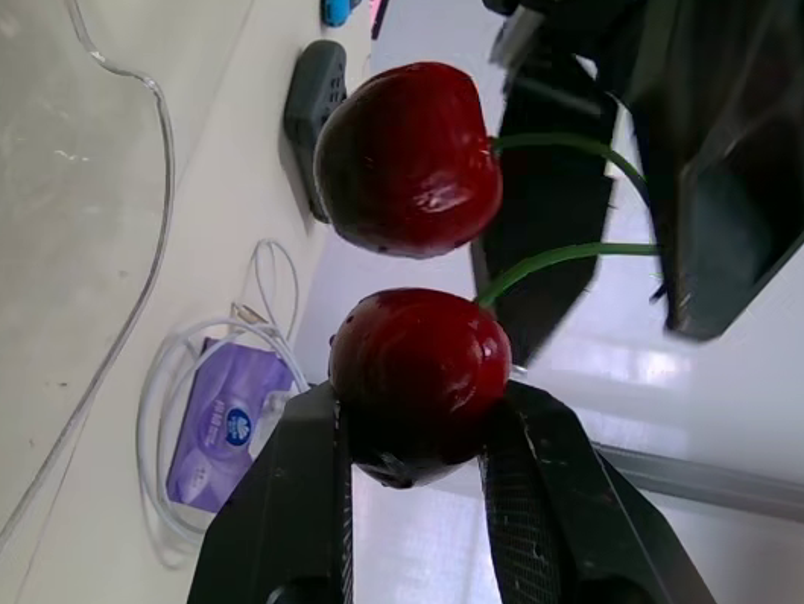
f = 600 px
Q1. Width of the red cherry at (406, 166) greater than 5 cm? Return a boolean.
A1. false

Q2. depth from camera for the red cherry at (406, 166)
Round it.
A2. 9 cm

